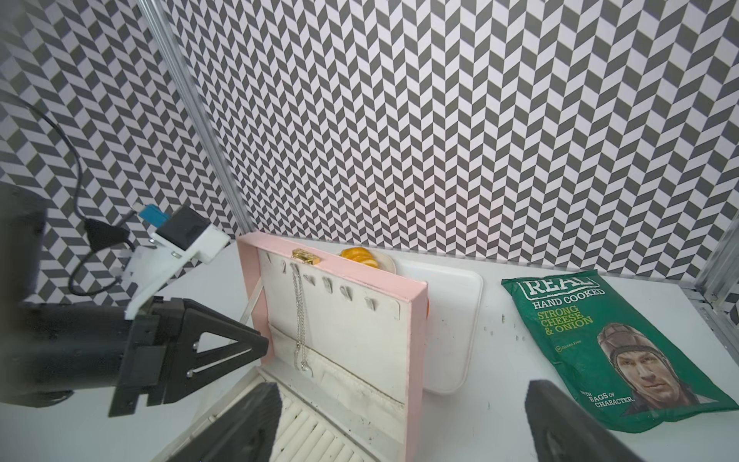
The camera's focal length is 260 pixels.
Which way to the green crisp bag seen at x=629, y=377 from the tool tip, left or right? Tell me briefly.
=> Looks like right.
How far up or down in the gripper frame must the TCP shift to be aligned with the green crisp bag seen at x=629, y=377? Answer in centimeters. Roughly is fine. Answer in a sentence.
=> Shift 20 cm down.
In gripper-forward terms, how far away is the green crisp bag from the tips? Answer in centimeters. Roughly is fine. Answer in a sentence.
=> That'd be 16 cm.
